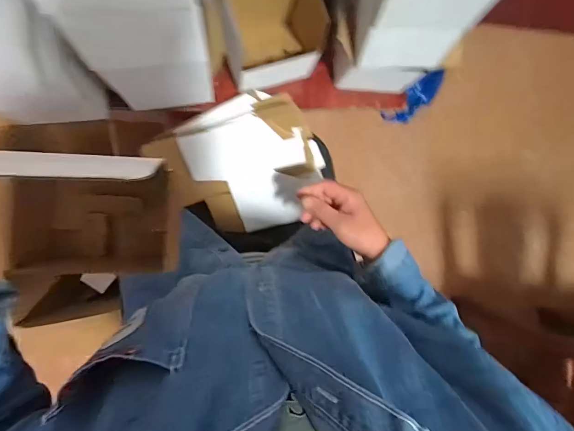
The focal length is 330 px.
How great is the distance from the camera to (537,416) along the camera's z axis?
25.9cm

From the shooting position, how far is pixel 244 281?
37.3 centimetres

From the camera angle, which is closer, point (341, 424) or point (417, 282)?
point (341, 424)

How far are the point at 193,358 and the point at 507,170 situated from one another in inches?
52.12

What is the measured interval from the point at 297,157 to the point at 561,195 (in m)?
1.095

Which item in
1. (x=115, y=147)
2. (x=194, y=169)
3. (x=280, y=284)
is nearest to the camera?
(x=280, y=284)

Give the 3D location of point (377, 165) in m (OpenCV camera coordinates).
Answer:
(0.361, -0.201, 1.323)

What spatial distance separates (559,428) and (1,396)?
472 mm

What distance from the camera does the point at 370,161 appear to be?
52.21 inches

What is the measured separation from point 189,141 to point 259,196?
0.143m

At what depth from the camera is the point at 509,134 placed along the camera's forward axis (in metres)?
1.182

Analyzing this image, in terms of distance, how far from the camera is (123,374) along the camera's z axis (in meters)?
0.288

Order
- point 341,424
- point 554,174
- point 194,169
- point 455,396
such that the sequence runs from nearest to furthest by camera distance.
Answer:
point 341,424 → point 455,396 → point 194,169 → point 554,174

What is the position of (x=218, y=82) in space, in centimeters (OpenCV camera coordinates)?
(-10.4, -20.2, 50.4)

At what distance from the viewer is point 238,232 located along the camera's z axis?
0.599 meters

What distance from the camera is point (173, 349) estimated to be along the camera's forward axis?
0.924 feet

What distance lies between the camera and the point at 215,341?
29.4 centimetres

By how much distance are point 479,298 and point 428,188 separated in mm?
437

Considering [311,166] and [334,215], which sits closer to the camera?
[334,215]

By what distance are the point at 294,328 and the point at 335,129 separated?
3.557 feet

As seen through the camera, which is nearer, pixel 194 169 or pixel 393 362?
pixel 393 362

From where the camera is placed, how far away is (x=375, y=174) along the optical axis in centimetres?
133.9

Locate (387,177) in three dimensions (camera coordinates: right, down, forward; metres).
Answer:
(0.402, -0.154, 1.327)
